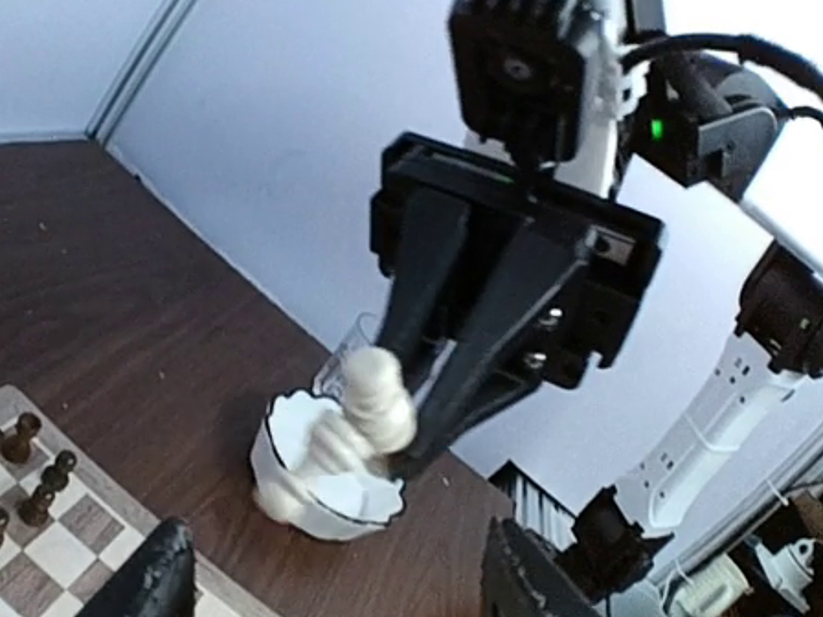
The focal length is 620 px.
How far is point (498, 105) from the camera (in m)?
0.16
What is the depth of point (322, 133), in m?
0.74
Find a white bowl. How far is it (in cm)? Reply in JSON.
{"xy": [337, 522], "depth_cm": 41.9}
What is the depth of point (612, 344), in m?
0.20
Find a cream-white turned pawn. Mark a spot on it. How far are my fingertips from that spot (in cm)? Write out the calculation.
Where the fingertips would meet: pixel (341, 549), depth ≈ 9.3 cm
Cream-white turned pawn: pixel (377, 399), depth ≈ 13.1 cm
Ahead = object depth − fingertip depth = 13.1 − 9.3 = 3.8 cm
Right of the fingertips ≈ 0.8 cm
Down from the fingertips ≈ -1.6 cm
Total distance = √(ahead² + right² + down²) = √(3.8² + 0.8² + (-1.6)²) = 4.2 cm
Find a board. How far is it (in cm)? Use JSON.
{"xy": [13, 595], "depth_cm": 23.3}
